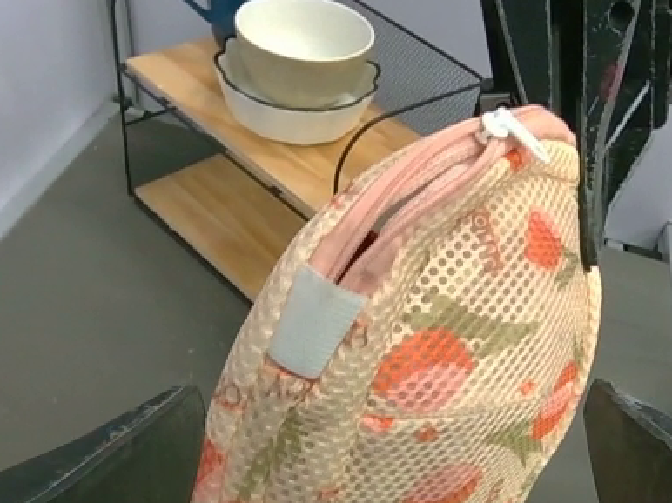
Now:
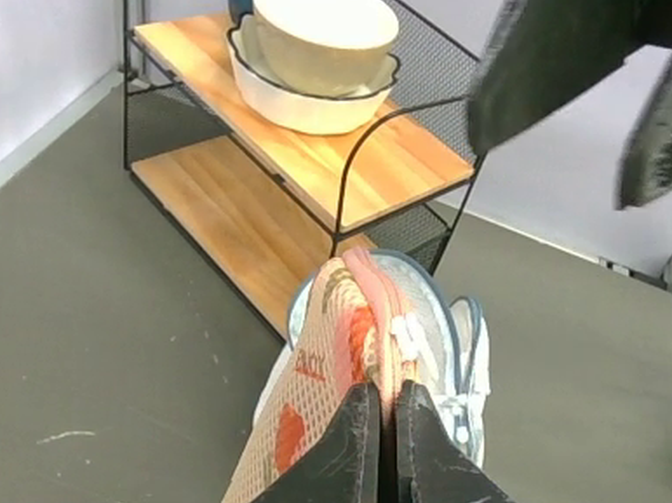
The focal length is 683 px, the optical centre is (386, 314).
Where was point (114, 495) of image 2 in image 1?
hidden
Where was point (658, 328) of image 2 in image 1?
[655, 297]
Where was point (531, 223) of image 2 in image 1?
hidden
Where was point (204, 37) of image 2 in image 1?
[192, 63]
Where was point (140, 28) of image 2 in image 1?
[130, 61]
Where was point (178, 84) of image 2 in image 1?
[171, 109]
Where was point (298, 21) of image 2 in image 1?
[280, 39]
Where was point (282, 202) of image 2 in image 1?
[281, 212]
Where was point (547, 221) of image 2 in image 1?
hidden
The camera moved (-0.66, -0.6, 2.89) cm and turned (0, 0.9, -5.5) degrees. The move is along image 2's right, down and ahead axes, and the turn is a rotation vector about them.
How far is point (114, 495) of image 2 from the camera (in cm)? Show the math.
Match in image 1: hidden, so can't triangulate
Depth ≈ 49.7 cm
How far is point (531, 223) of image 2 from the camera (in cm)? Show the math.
Match in image 1: hidden, so can't triangulate
Depth ≈ 84.7 cm
